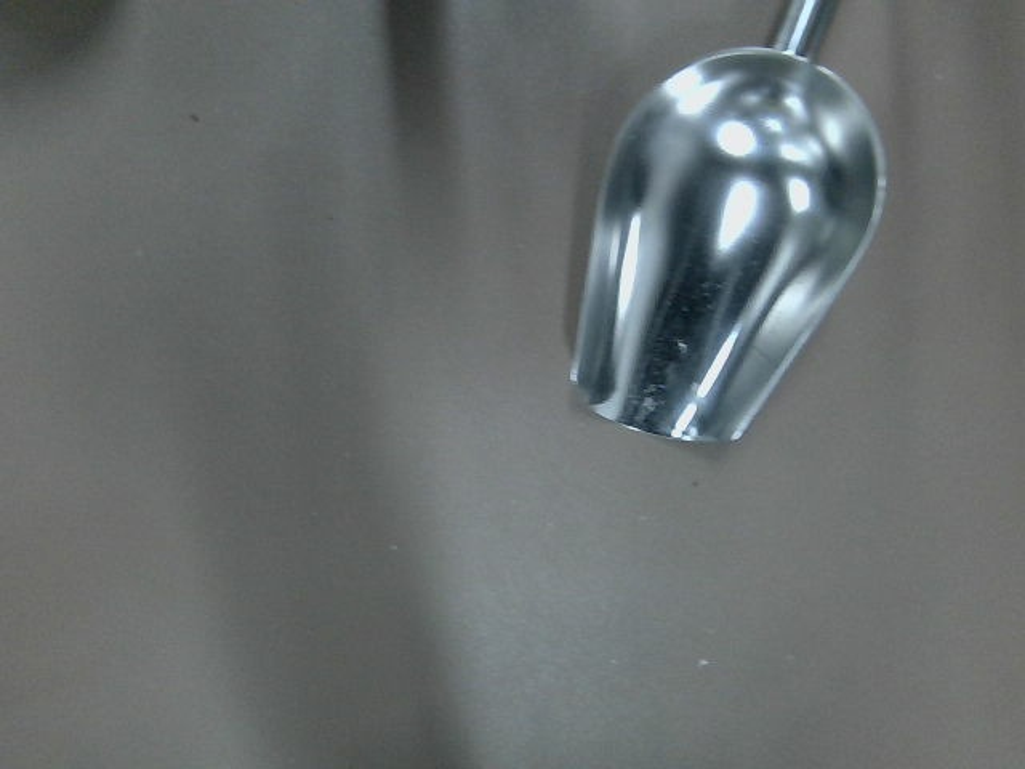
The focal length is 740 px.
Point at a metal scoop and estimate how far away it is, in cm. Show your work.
Pixel: (742, 204)
Endpoints: (606, 182), (865, 247)
Size in the image = √((865 − 606)² + (247 − 182)²) = 267 px
Real size ≈ 9.9 cm
Depth = focal length × real size ÷ size in the image = 740 × 9.9 ÷ 267 = 27.4 cm
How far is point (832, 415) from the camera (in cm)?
30.0
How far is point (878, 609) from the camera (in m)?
0.312
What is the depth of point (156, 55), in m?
0.278
